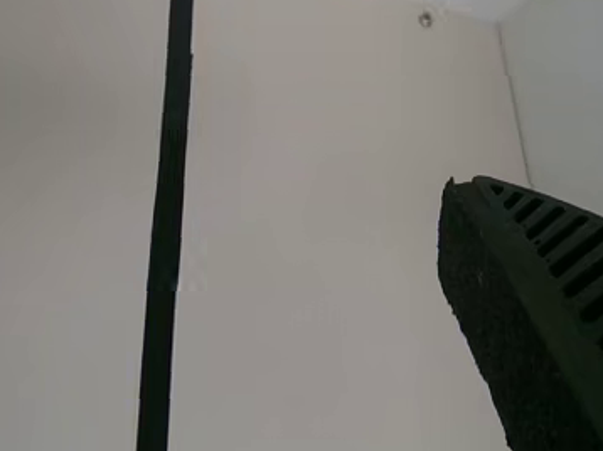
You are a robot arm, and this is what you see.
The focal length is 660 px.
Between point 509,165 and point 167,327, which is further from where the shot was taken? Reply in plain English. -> Point 509,165 is farther.
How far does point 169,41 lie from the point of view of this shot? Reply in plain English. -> 19.0 inches or so.
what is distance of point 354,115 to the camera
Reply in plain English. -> 20.8 inches.
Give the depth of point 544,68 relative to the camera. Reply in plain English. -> Point 544,68 sits about 22.8 inches away.
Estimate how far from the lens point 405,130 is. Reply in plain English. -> It's about 21.5 inches away.
